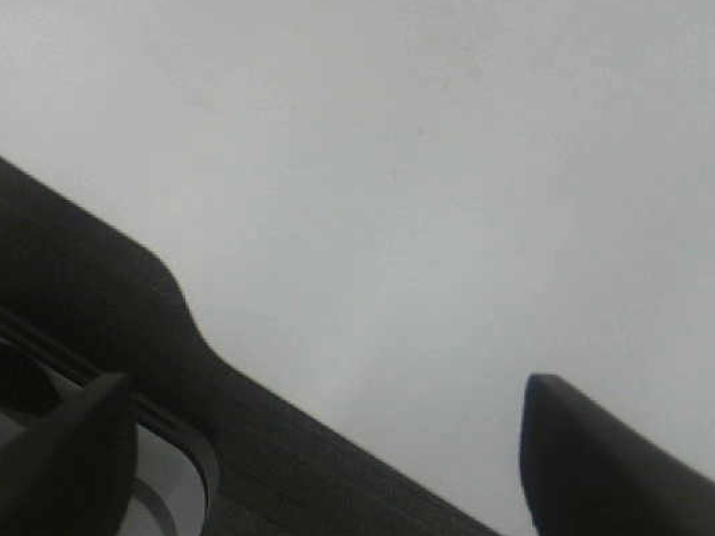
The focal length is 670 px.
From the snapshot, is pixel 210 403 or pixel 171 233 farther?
pixel 210 403

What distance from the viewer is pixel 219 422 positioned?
106.3 cm

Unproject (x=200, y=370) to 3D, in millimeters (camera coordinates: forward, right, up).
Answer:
(1064, -249, -162)

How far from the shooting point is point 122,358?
1.054 meters

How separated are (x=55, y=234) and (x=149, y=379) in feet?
0.908

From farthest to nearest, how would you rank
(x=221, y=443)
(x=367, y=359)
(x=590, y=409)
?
(x=221, y=443)
(x=367, y=359)
(x=590, y=409)

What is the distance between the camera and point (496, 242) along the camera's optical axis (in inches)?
12.44

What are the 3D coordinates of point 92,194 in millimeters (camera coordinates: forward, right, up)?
(305, -122, 34)

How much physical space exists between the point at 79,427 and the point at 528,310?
0.818 ft

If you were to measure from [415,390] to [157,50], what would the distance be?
7.82 inches

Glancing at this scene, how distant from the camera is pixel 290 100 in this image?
316mm

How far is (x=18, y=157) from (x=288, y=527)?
0.888 metres

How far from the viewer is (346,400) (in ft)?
0.991

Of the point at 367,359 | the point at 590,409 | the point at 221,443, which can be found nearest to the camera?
the point at 590,409

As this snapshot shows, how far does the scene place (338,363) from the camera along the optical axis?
0.303m

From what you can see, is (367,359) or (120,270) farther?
(120,270)

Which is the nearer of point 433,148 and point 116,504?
point 116,504

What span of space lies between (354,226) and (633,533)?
0.232 metres

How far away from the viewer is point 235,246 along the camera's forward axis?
30.7 centimetres

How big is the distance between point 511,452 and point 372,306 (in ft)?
0.289

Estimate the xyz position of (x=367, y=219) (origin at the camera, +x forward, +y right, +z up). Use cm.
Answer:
(31.3, 0.5, 2.3)

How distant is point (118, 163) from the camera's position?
0.306 metres

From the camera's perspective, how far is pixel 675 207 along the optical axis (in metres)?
0.325
